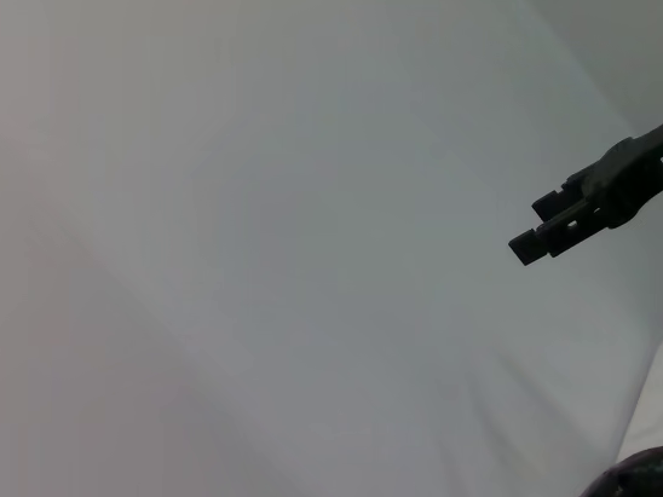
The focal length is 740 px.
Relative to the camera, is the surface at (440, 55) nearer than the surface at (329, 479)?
nope
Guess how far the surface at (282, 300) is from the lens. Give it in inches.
18.0 in
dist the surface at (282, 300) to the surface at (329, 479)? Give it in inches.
4.3 in
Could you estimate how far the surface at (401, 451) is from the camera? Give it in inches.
18.5 in
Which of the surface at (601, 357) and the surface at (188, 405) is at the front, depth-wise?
the surface at (188, 405)
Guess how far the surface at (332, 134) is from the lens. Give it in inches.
21.7 in
